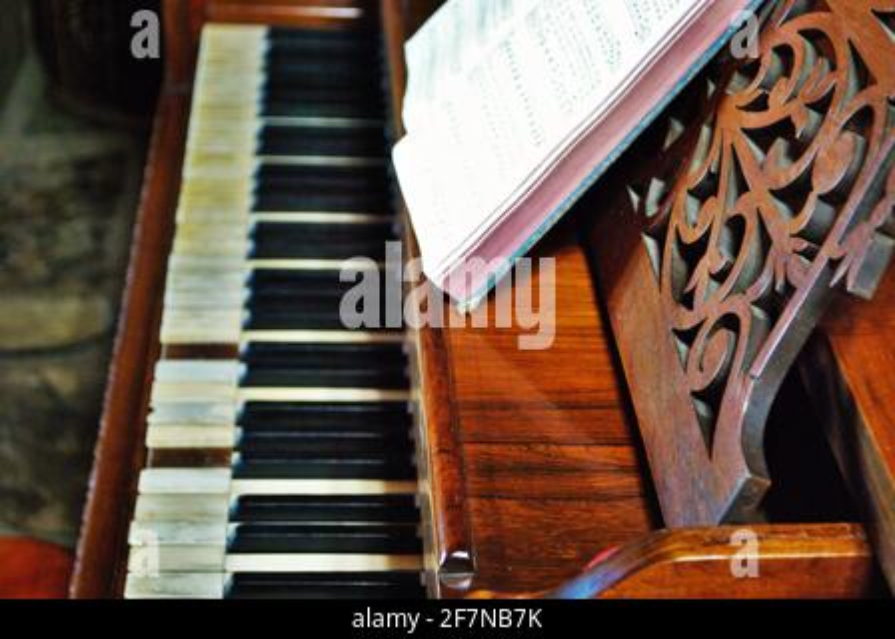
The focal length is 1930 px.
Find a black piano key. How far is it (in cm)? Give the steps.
Pixel: (326, 586)
Endpoints: (228, 586), (422, 586)
Size in the image = 422 − 228 = 194 px
Actual size ≈ 9.6 cm
Depth = focal length × actual size ÷ size in the image = 1930 × 9.6 ÷ 194 = 95.5 cm
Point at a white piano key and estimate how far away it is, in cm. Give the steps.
Pixel: (320, 564)
Endpoints: (224, 564), (420, 564)
Size in the image = 420 − 224 = 196 px
Actual size ≈ 9.7 cm
Depth = focal length × actual size ÷ size in the image = 1930 × 9.7 ÷ 196 = 95.5 cm
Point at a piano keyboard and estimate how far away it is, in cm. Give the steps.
Pixel: (278, 338)
Endpoints: (270, 594), (286, 30)
Size in the image = √((286 − 270)² + (594 − 30)²) = 564 px
Actual size ≈ 30.4 cm
Depth = focal length × actual size ÷ size in the image = 1930 × 30.4 ÷ 564 = 104.0 cm
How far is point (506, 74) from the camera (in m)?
0.96
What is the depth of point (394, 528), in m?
0.97
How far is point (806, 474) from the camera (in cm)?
91.5
